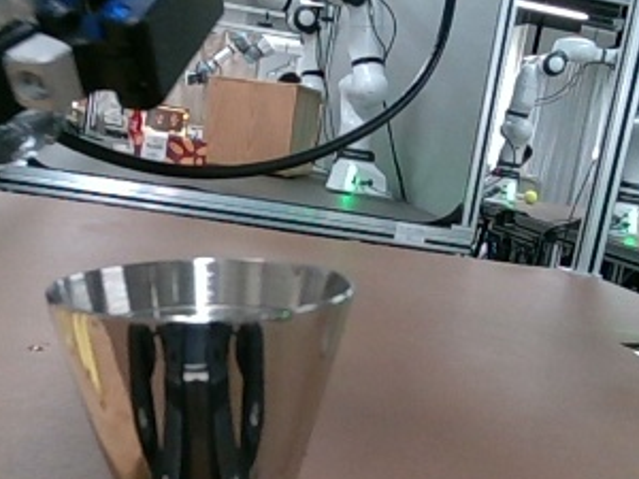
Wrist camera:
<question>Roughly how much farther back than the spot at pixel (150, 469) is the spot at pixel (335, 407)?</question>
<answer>43.2 cm</answer>
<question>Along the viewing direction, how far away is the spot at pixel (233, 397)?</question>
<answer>11.5 cm</answer>
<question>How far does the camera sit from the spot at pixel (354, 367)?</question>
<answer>65.7 cm</answer>
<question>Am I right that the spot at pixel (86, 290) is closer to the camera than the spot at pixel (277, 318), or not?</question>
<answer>no</answer>
